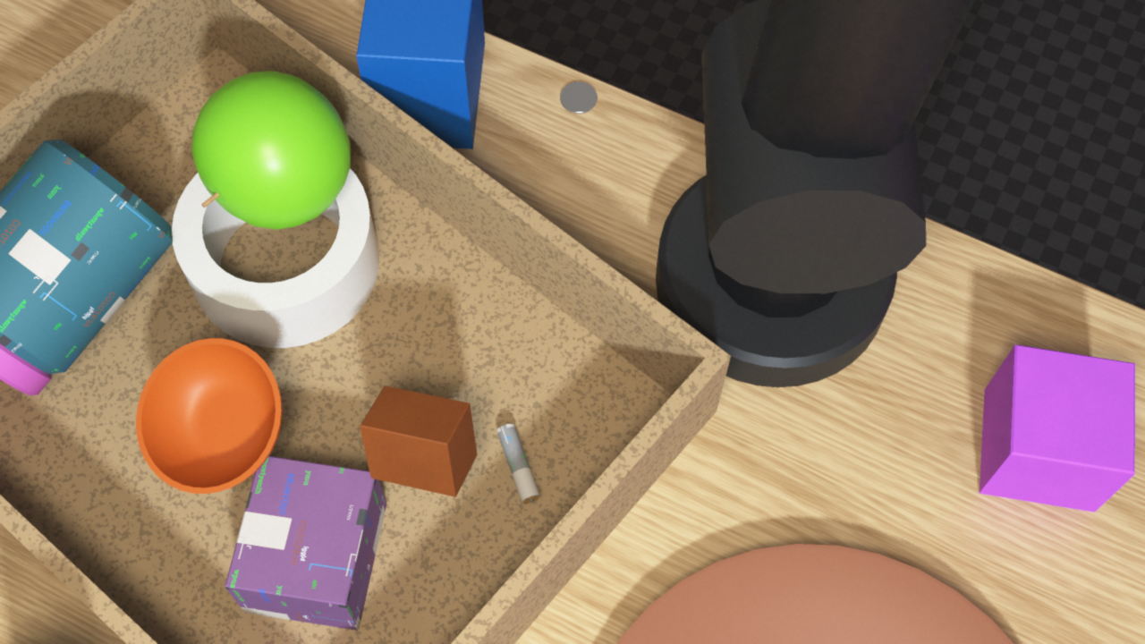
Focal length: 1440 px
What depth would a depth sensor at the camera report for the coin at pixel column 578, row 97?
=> about 893 millimeters
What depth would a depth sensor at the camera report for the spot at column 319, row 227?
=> about 850 millimeters
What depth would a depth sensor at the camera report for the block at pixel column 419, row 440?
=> about 693 millimeters
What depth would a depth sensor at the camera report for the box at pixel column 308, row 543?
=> about 712 millimeters
